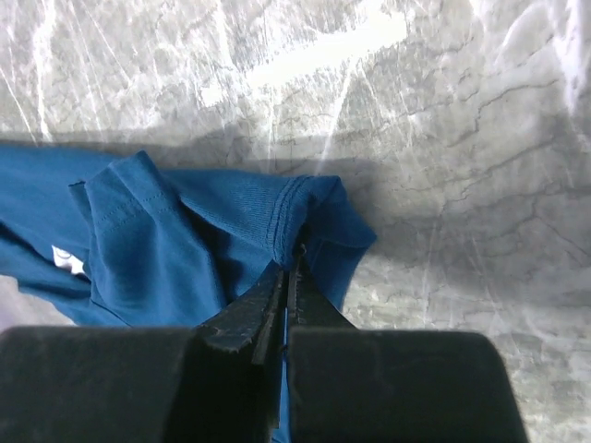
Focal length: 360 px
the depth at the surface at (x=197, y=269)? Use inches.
7.5 inches from the camera.
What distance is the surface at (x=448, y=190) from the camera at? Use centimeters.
11.7 centimeters from the camera.
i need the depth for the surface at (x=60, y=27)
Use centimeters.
19.3 centimeters or so.
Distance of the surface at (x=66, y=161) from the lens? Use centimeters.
Around 24.1 centimeters.
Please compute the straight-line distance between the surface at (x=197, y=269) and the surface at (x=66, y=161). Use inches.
Just about 5.2 inches.
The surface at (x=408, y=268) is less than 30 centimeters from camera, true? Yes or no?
yes
